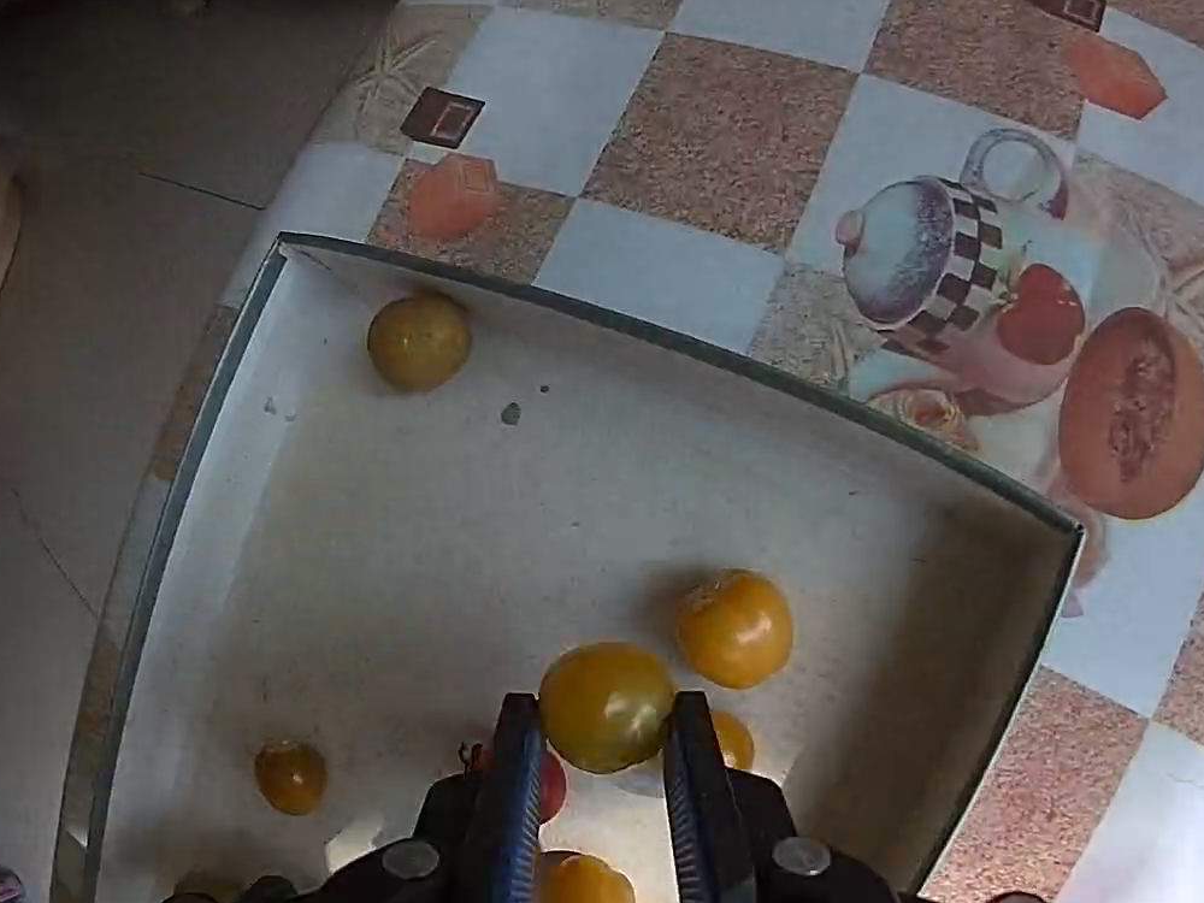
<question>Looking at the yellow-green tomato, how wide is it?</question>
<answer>Close to 0.020 m.</answer>
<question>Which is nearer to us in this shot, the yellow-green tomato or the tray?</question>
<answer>I'd say the yellow-green tomato.</answer>
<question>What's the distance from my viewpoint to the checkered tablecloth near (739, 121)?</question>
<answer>It's roughly 0.180 m from the lens.</answer>
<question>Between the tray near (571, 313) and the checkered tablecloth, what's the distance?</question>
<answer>0.084 m or so.</answer>
